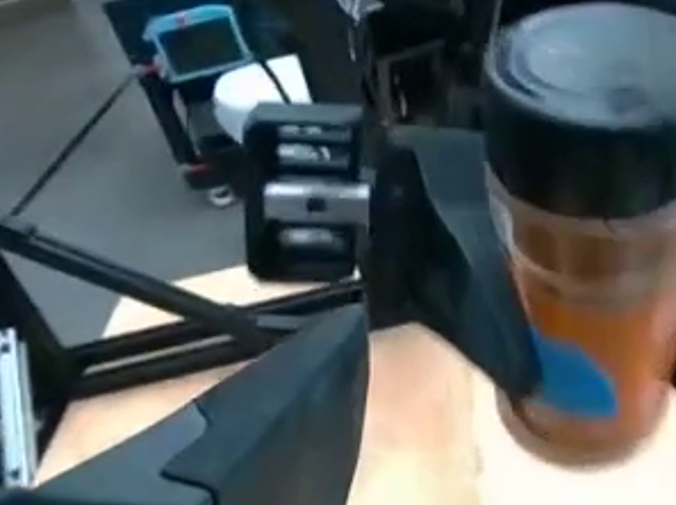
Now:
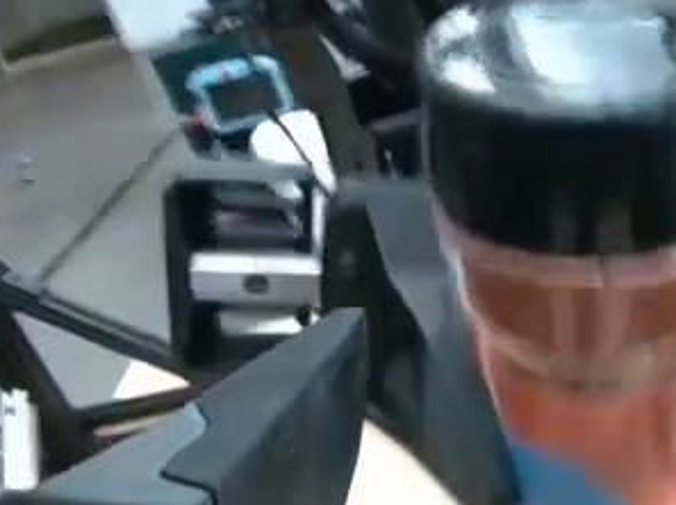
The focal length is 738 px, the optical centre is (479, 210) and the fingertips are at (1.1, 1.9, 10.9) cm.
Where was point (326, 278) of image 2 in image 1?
[376, 205]
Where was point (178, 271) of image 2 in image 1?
[255, 194]
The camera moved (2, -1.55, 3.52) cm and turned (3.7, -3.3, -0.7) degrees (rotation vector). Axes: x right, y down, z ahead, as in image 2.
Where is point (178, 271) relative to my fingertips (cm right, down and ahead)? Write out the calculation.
In image 1: (255, 194)
Lens distortion: small
Corrected for the turn = (255, 194) rotated by (-3.7, 3.3, 0.7) degrees = (300, 239)
Parallax in x = 300 - 178 = 122 px
Pixels from centre = 300 - 479 = -179 px
Depth = (focal length * move right - pixels from centre * move ahead) / parallax = (738 * 2 - (-179) * 3.52) / 122 = (1476 - (-630.08)) / 122 = 2106.08 / 122 = 17.3 cm
Right of the camera = (x - centre x) * depth / focal length = (178 - 479) * 17.3 / 738 = -7.1 cm
Down from the camera = (y - centre y) * depth / focal length = (271 - 210) * 17.3 / 738 = 1.4 cm
From the fingertips = (right, down, depth) - fingertips = (-7.1, 1.4, 17.3) - (1.1, 1.9, 10.9) = (-8.2, -0.5, 6.4) cm
Would closing now pinch that exact spot? no
